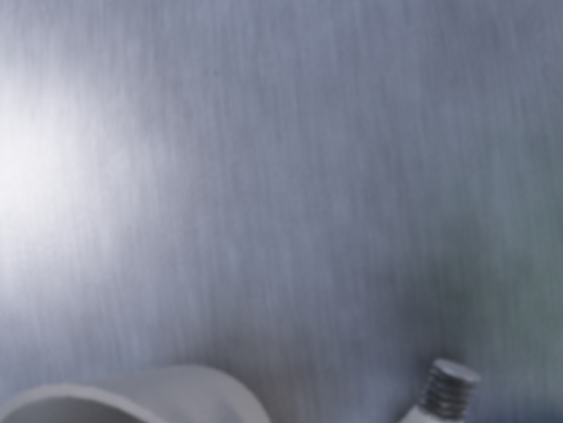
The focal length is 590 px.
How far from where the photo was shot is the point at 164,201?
0.22 metres

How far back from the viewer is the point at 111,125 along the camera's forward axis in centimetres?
22.8

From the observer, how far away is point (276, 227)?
21.2 cm

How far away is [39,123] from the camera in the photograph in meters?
0.23

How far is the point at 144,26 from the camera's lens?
8.92 inches

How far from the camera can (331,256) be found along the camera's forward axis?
20.8 cm
